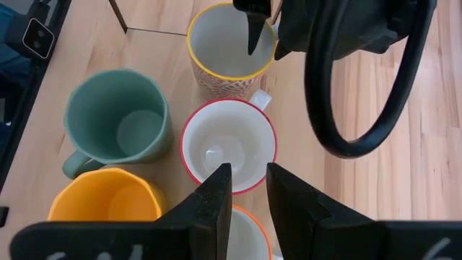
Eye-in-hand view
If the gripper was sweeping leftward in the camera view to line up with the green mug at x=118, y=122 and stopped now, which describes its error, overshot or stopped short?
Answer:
stopped short
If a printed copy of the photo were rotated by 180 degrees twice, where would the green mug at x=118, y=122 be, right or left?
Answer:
left
